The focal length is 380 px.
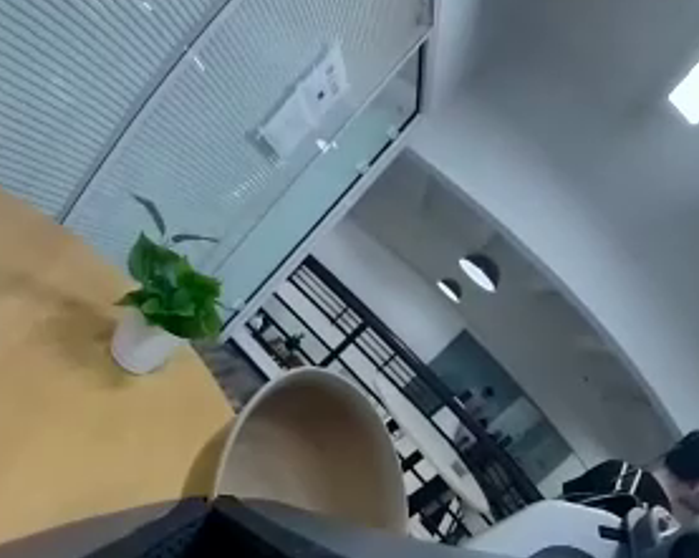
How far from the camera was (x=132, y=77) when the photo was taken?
79.5 centimetres

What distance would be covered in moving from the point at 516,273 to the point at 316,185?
2982 mm

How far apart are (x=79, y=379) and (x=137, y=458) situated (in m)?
0.125

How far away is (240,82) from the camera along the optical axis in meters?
1.159

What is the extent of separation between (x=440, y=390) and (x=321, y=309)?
1.128m

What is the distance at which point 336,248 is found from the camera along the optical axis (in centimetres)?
479.5

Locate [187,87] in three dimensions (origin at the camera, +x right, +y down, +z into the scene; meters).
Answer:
(-0.425, -0.568, 0.974)

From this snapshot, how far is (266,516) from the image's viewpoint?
9.0 cm

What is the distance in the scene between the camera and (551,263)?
2.818 meters

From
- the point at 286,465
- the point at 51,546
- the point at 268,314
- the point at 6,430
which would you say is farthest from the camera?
the point at 268,314

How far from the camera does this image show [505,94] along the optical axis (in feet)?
10.054

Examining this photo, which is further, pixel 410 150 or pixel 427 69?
pixel 410 150

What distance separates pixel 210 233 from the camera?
5.406 ft

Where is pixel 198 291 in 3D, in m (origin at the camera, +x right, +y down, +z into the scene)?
(-0.203, 0.016, 0.491)

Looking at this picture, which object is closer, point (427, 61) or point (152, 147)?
point (152, 147)

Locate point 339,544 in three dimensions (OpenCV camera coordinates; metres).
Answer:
(0.002, 0.060, 0.079)

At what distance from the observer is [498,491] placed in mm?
2876

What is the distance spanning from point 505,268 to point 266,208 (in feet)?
10.967

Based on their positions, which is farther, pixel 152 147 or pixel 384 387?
pixel 384 387

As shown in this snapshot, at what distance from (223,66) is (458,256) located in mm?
3772

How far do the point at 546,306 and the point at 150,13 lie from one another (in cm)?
466.6

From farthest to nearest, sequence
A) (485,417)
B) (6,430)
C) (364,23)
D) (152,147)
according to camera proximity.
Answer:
(485,417) → (364,23) → (152,147) → (6,430)

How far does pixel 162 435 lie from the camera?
42.9 centimetres
